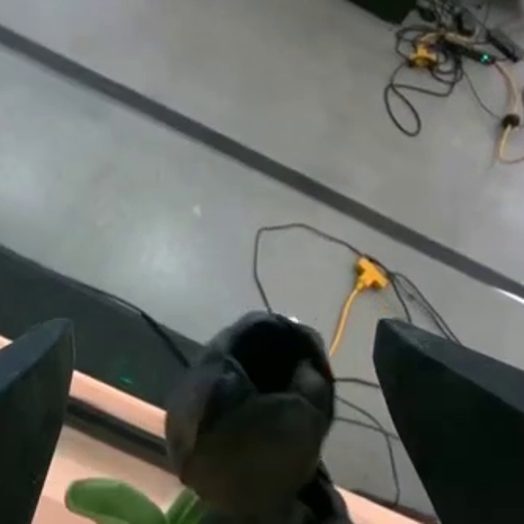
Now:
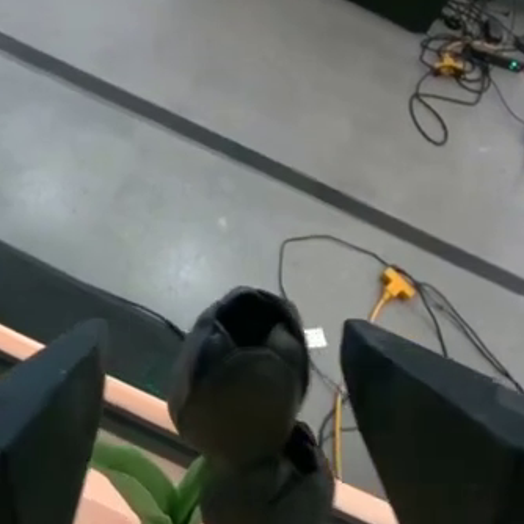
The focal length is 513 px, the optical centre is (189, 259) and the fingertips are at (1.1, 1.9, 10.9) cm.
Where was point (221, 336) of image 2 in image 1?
[237, 375]
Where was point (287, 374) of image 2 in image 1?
[315, 419]
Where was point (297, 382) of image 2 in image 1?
[324, 423]
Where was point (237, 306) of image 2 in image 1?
[254, 337]
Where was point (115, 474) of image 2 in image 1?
[103, 518]
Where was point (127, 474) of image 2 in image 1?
[117, 517]
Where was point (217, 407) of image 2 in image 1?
[230, 456]
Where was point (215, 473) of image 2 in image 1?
[211, 516]
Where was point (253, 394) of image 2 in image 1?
[273, 443]
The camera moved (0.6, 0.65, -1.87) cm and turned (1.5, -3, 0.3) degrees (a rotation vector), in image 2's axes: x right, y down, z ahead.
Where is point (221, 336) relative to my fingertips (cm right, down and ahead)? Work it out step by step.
In image 1: (237, 375)
Lens distortion: small
With the camera's turn undone = (237, 375) rotated by (-1.5, 3, -0.3) degrees = (265, 390)
Shift in y = 390 − 336 = 54 px
Pixels from centre = 390 − 259 = 131 px
Depth = (focal length × move down − pixels from centre × move ahead) ÷ shift = (513 × 0.65 − 131 × (-1.87)) ÷ 54 = (333.45 − (-244.97)) ÷ 54 = 578.42 ÷ 54 = 10.7 cm
Right of the camera = (x − centre x) × depth ÷ focal length = (221 − 189) × 10.7 ÷ 513 = 0.7 cm
Down from the camera = (y − centre y) × depth ÷ focal length = (336 − 259) × 10.7 ÷ 513 = 1.6 cm
From the fingertips = (right, down, depth) − fingertips = (0.7, 1.6, 10.7) − (1.1, 1.9, 10.9) = (-0.4, -0.3, -0.2) cm
Between the fingers? yes
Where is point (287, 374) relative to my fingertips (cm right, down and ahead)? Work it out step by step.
In image 1: (315, 419)
Lens distortion: small
With the camera's turn undone = (315, 419) rotated by (-1.5, 3, -0.3) degrees = (346, 436)
Shift in y = 436 − 374 = 62 px
Pixels from centre = 436 − 259 = 177 px
Depth = (focal length × move down − pixels from centre × move ahead) ÷ shift = (513 × 0.65 − 177 × (-1.87)) ÷ 62 = (333.45 − (-330.99)) ÷ 62 = 664.44 ÷ 62 = 10.7 cm
Right of the camera = (x − centre x) × depth ÷ focal length = (287 − 189) × 10.7 ÷ 513 = 2.0 cm
Down from the camera = (y − centre y) × depth ÷ focal length = (374 − 259) × 10.7 ÷ 513 = 2.4 cm
From the fingertips = (right, down, depth) − fingertips = (2.0, 2.4, 10.7) − (1.1, 1.9, 10.9) = (0.9, 0.5, -0.2) cm
Between the fingers? yes
